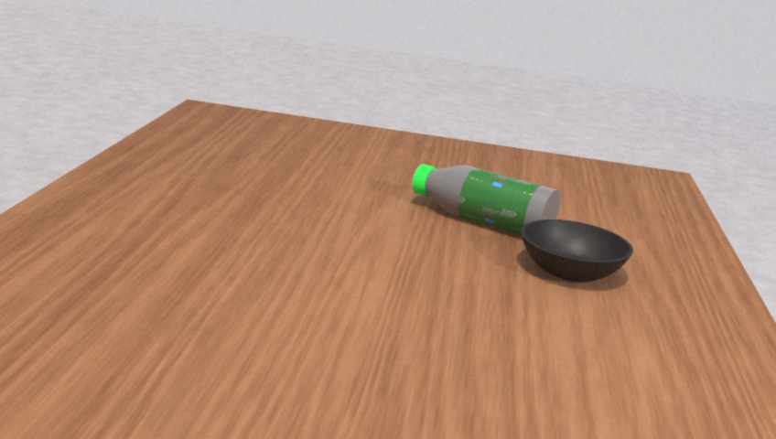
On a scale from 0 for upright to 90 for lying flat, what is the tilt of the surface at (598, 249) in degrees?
about 38 degrees
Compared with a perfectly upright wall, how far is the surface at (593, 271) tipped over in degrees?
about 31 degrees
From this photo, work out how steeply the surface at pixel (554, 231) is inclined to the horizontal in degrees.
about 61 degrees
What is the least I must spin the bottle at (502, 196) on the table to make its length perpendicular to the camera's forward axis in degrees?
about 30 degrees
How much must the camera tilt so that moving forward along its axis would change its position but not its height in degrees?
about 20 degrees
